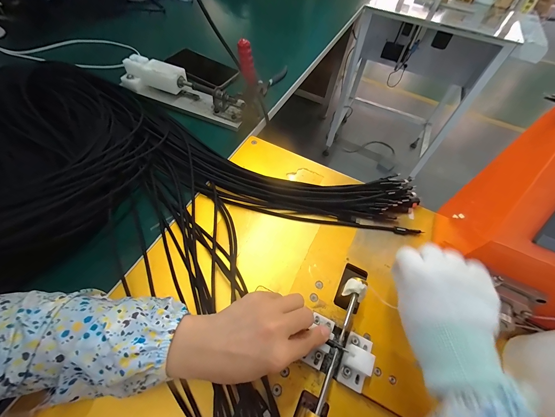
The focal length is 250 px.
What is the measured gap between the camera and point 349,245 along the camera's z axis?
35.5 centimetres

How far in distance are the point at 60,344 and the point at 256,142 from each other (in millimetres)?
365

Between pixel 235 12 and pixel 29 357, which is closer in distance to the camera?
pixel 29 357

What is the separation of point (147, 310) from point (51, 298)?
3.36 inches

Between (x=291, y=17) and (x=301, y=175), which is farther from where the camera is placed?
(x=291, y=17)

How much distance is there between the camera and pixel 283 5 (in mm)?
1274

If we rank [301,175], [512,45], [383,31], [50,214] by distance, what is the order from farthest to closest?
[383,31] → [512,45] → [301,175] → [50,214]

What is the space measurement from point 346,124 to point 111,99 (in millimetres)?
1476

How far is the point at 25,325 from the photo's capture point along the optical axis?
20.2 centimetres

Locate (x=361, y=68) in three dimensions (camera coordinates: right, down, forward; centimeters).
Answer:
(47.2, -78.4, 140.2)

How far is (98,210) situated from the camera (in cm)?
31.2

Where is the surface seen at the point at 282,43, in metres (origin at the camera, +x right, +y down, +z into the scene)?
(0.028, -0.930, 1.410)

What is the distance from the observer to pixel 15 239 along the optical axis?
257mm

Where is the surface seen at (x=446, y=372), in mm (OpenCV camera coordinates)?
(128, 124, 189)

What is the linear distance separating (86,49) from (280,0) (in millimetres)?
1054

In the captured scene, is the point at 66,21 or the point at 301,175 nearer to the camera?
the point at 301,175

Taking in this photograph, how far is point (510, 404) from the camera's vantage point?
0.546 feet

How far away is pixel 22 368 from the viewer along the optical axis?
0.198 meters

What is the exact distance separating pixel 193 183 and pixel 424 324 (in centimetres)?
31.6

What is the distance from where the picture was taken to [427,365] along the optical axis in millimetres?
201

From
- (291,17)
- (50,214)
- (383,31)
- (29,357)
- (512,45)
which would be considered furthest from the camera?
(291,17)

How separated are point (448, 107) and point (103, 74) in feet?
4.952

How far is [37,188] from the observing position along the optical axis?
11.16 inches
